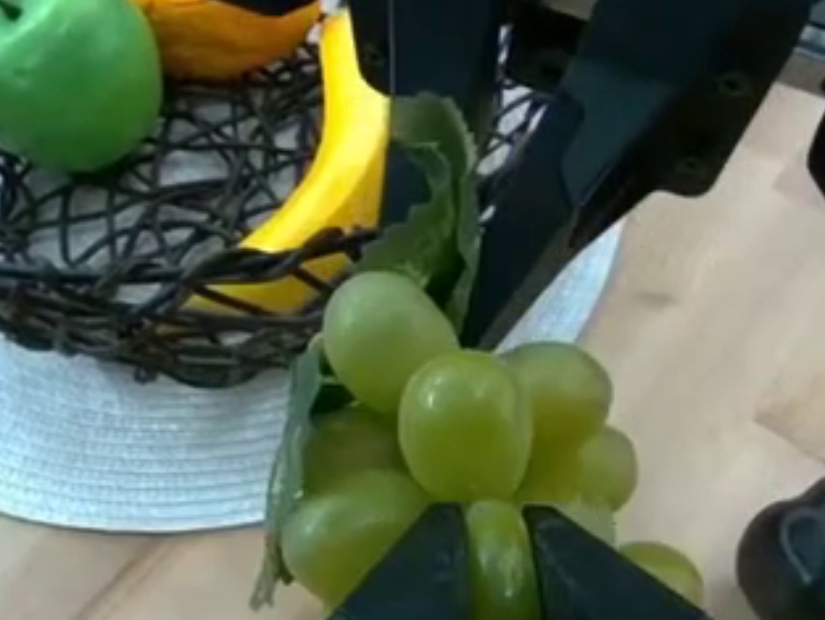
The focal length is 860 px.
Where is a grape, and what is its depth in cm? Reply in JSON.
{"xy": [388, 331], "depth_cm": 12.1}
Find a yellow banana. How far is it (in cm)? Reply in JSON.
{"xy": [336, 196], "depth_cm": 30.9}
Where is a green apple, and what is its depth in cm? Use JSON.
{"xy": [48, 51], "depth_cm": 31.6}
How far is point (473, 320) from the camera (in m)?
0.138
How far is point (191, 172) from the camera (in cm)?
37.4
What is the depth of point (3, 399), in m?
0.314
